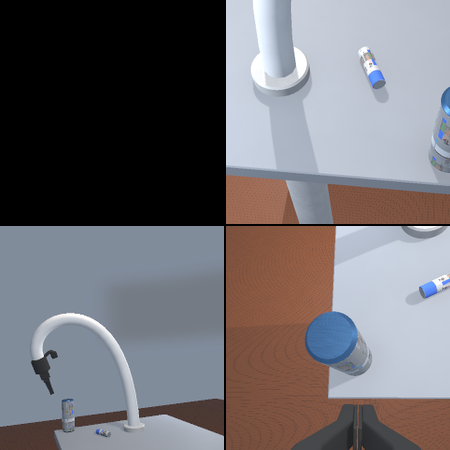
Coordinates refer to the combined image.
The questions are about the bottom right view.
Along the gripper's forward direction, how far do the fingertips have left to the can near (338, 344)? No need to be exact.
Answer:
2 in
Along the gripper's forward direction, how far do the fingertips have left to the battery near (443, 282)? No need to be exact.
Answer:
7 in
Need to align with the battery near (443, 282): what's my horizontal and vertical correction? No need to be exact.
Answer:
5 in right and 5 in up
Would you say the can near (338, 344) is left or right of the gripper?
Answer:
left
